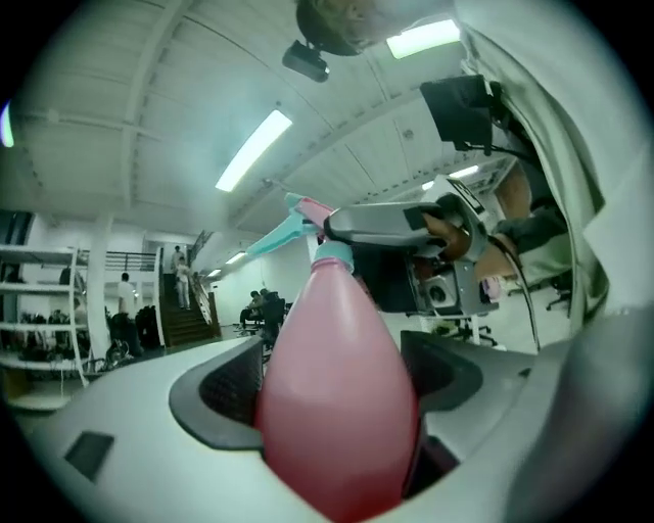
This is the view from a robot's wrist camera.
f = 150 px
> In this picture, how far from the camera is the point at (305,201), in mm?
136 millimeters
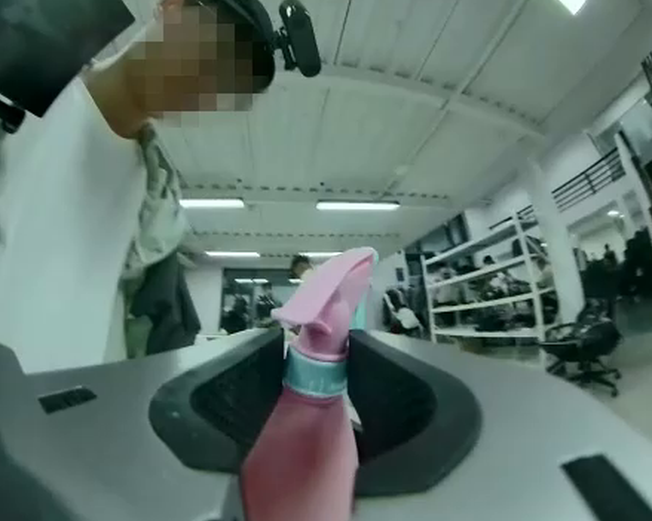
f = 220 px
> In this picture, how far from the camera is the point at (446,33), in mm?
1011 millimeters
